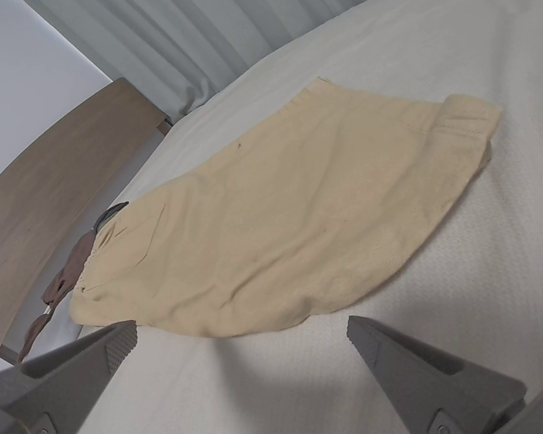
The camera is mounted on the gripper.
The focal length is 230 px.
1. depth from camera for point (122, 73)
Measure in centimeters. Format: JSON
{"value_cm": 97.6}
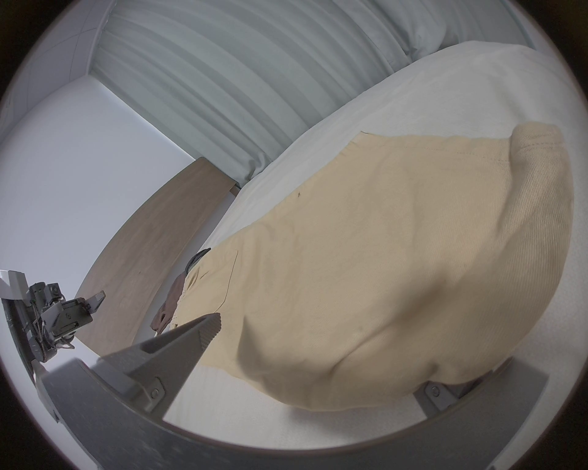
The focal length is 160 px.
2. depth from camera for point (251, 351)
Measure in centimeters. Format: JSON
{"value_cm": 9.6}
